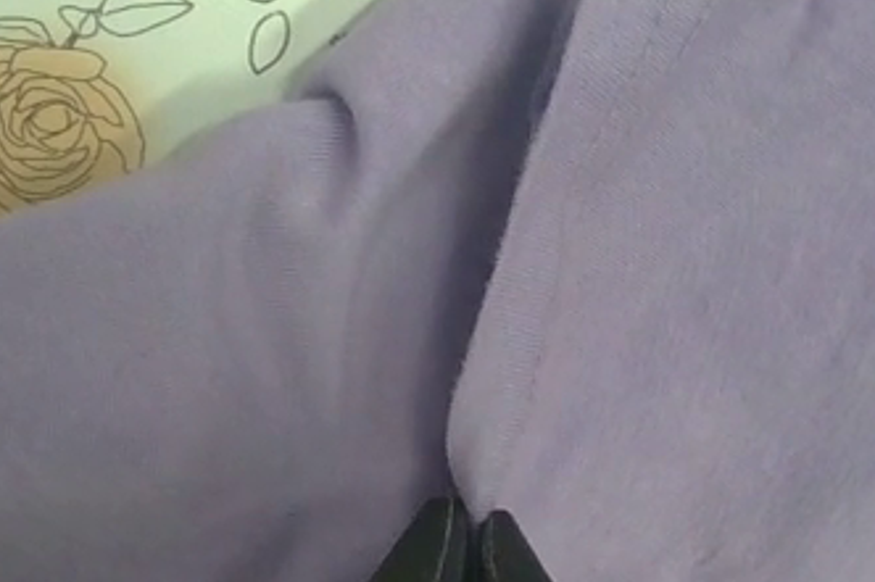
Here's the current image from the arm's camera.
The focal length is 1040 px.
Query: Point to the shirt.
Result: (762,288)
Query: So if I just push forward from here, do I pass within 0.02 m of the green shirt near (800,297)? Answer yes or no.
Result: I don't see any green shirt in this image.
